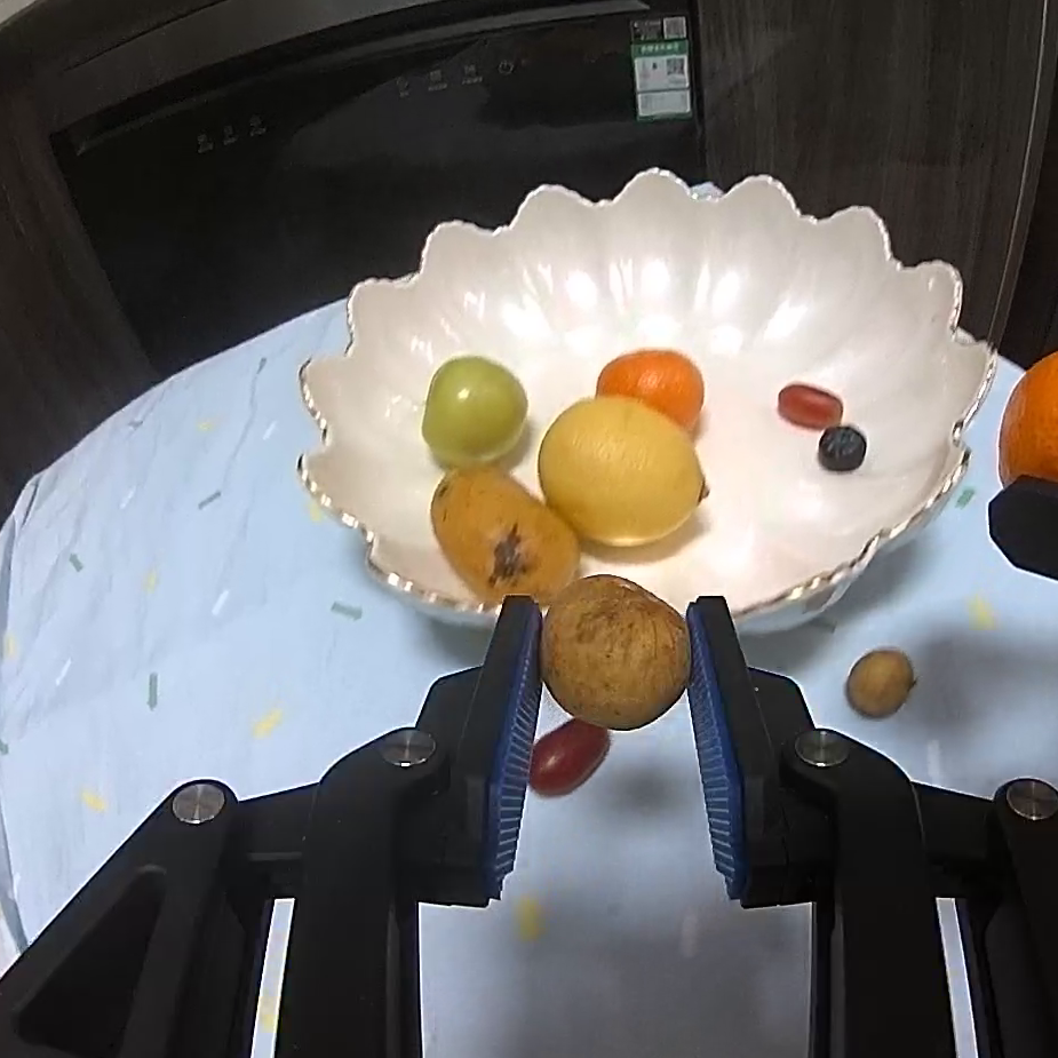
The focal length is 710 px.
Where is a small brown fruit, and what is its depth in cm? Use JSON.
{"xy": [617, 651], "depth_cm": 10.6}
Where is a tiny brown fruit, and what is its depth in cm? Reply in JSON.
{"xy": [880, 682], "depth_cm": 20.8}
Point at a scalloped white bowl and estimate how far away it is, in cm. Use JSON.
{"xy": [734, 268], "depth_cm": 36.9}
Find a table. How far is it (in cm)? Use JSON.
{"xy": [188, 577], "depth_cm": 28.7}
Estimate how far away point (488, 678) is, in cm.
9.4
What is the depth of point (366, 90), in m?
0.485
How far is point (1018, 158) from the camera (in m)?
0.540
